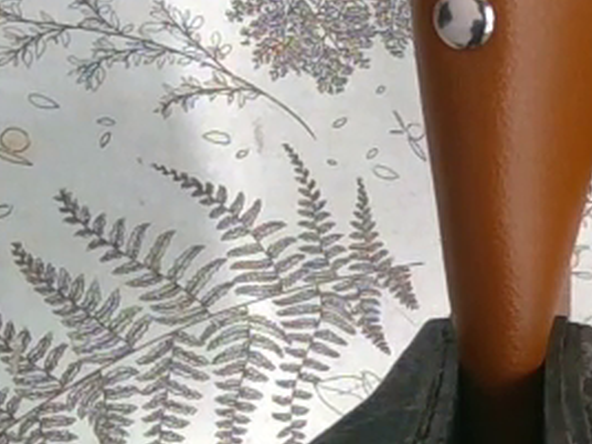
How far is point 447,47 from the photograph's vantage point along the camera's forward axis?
105mm

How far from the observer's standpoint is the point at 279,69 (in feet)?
1.09

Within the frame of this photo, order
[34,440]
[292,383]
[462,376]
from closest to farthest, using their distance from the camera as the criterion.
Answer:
[462,376] < [34,440] < [292,383]

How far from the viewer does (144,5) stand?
0.32 m

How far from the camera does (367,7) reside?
34.9cm

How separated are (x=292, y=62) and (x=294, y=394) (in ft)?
0.36

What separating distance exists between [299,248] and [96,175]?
0.07 m

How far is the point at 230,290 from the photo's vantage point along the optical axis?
0.31m

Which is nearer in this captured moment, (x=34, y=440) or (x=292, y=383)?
(x=34, y=440)

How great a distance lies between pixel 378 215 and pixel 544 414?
9.00 inches

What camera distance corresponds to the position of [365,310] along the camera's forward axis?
326 mm

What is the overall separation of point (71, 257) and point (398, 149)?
11.5 cm

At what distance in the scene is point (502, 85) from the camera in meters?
0.10

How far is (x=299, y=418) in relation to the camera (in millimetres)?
311

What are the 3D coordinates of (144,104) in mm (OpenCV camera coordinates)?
(-44, -36, 313)

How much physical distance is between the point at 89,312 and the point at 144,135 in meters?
0.06

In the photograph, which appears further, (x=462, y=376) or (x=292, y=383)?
(x=292, y=383)

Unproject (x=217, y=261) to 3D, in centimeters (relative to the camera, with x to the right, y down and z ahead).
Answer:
(-2.3, 1.3, 31.1)

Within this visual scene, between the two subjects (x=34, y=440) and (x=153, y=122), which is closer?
(x=34, y=440)

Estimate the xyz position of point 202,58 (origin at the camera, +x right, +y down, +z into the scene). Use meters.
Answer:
(-0.028, -0.053, 0.323)

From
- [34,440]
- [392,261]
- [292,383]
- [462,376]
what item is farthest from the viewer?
[392,261]

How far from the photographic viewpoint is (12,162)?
11.67 inches

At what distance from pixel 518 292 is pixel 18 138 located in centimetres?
21.6
